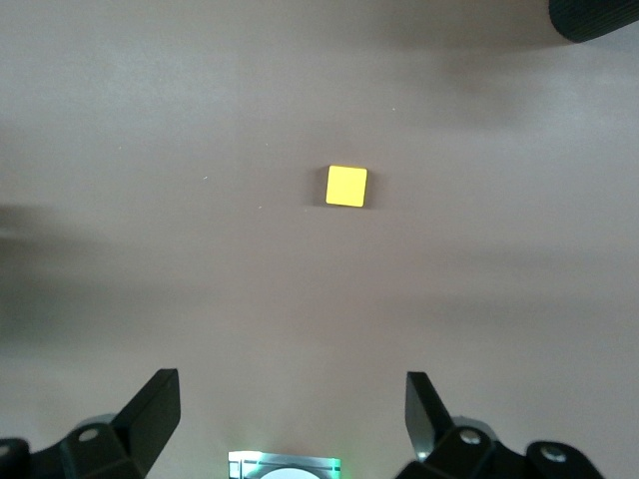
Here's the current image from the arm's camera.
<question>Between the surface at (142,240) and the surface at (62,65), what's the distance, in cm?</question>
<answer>26.7 centimetres</answer>
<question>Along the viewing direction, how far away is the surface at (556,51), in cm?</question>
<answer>50.4 centimetres</answer>
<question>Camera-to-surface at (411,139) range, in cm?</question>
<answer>53.9 centimetres</answer>
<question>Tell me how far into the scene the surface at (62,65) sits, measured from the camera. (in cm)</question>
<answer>53.5 centimetres</answer>
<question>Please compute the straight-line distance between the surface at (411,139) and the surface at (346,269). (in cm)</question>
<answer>21.2 centimetres</answer>
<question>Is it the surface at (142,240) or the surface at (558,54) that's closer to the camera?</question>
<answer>The surface at (558,54)</answer>
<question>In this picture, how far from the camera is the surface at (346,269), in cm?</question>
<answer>58.8 centimetres</answer>
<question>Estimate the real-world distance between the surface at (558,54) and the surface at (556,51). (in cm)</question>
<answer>0.5 centimetres</answer>
